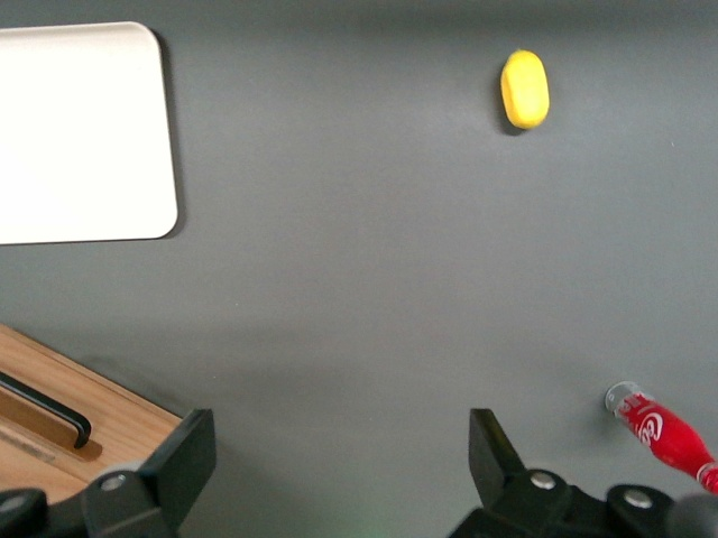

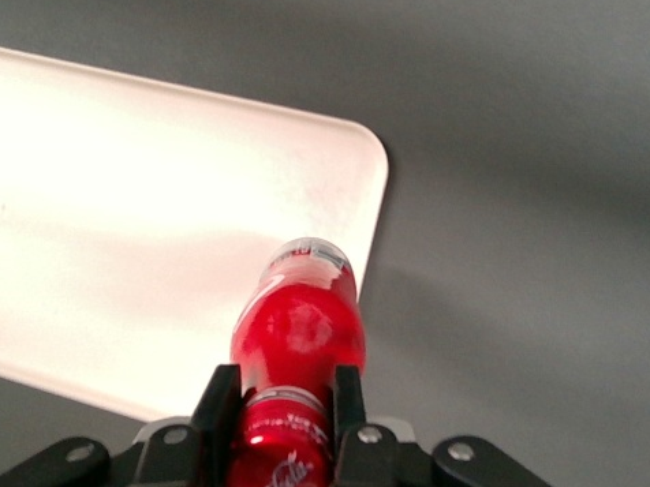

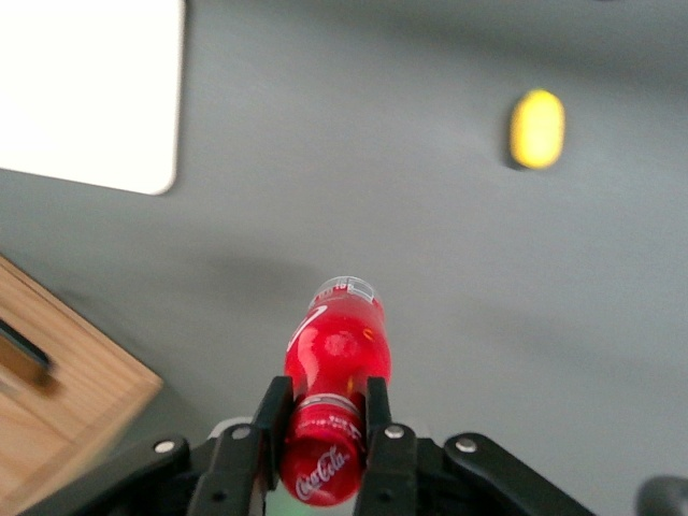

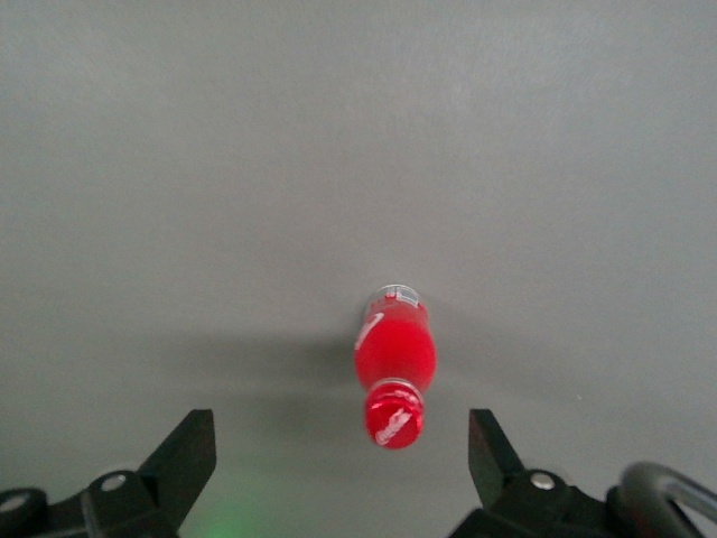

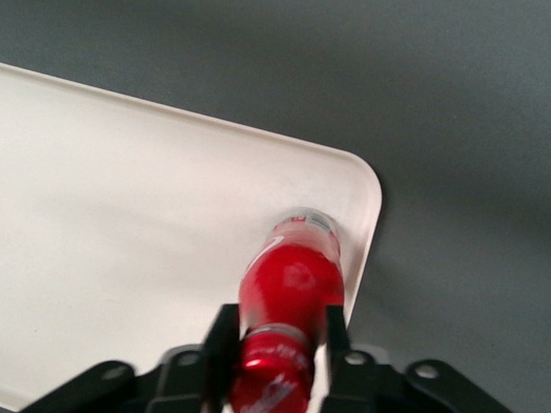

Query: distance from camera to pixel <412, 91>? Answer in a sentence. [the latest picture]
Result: Its depth is about 29.0cm.
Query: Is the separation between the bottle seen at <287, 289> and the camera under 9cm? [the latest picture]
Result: No.
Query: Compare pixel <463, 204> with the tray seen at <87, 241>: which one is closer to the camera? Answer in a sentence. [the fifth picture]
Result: Pixel <463, 204> is nearer.
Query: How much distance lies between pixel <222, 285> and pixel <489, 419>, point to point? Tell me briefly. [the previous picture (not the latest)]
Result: ~30.0cm
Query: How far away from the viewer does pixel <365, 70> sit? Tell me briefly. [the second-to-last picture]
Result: Close to 33.8cm.
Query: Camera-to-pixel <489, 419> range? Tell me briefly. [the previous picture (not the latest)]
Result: 12.2cm, roughly.
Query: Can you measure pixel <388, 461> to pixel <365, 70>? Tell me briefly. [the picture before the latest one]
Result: Just about 34.3cm.
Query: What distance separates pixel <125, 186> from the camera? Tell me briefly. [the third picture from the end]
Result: About 54.3cm from the camera.
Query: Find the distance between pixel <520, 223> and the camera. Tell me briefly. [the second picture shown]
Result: Close to 38.1cm.
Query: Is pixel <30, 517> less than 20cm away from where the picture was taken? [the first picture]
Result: Yes.
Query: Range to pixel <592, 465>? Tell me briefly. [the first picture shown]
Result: Depth: 59.7cm.
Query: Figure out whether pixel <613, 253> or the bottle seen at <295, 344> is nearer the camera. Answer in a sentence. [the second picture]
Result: It looks like the bottle seen at <295, 344> is nearer.
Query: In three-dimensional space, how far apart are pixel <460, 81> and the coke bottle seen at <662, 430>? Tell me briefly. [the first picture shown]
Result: Straight line: 46.4cm.
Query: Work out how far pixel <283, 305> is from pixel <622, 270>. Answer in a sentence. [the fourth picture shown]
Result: I'd say 28.7cm.
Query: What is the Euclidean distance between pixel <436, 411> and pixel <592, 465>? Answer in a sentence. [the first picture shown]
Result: I get 23.3cm.
